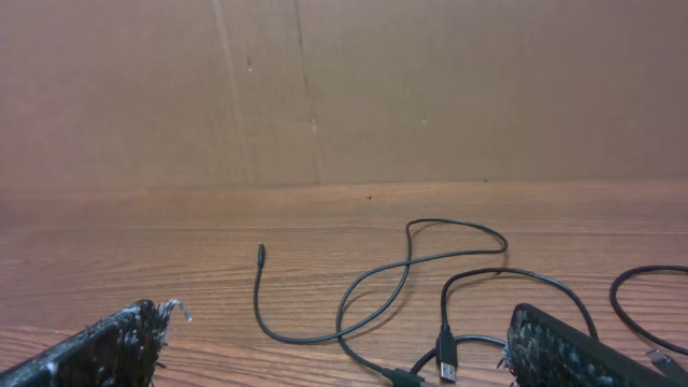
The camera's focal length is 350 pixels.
Input: Could you estimate how far the spot at pixel (572, 148) is from the camera? Round it.
Output: Around 56 cm.
Input: what depth is the brown cardboard wall at (344, 87) at
Round it. Not visible? Then just say "missing".
Output: Around 59 cm.
Input: distance from camera to the spot at pixel (258, 330)? Round it.
Output: Around 35 cm.
